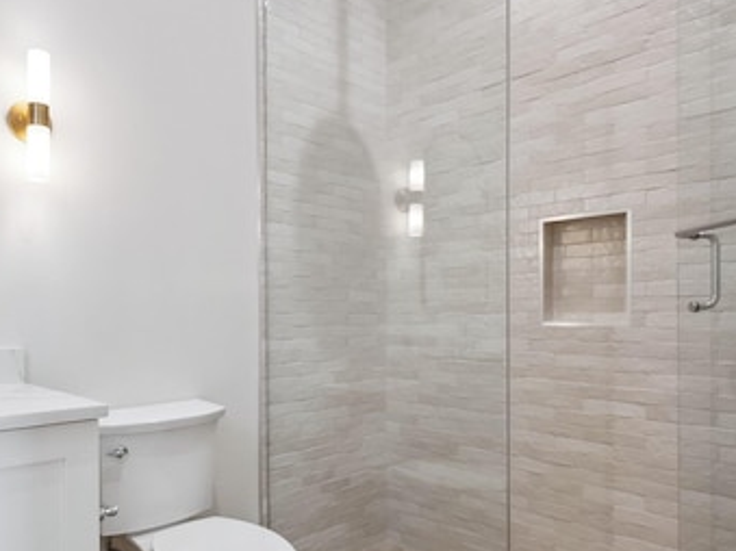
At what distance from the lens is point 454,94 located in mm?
1954

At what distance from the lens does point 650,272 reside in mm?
2204

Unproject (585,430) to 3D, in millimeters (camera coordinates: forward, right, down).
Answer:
(2269, 739, 554)

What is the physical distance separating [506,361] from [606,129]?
39.5 inches

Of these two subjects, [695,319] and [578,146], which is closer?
[695,319]

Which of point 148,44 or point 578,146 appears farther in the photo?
point 578,146

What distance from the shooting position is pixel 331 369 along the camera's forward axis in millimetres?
2237

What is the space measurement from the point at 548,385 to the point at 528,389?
2.9 inches

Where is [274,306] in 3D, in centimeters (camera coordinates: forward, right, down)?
(226, -36, 12)

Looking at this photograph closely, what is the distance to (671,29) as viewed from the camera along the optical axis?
2.21 meters

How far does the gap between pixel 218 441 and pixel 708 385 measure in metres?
1.53

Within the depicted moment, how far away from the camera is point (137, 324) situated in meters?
1.88

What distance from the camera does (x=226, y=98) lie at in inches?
87.4

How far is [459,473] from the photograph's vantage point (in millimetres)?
1888

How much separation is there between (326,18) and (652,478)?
195 cm

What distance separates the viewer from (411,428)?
6.75ft

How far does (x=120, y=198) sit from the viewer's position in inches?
73.4

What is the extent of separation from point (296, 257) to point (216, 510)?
969 mm

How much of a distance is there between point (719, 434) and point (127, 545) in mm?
1776

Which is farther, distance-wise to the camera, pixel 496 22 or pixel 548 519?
pixel 548 519

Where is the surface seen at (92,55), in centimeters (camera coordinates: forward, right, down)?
(183, -86, -69)
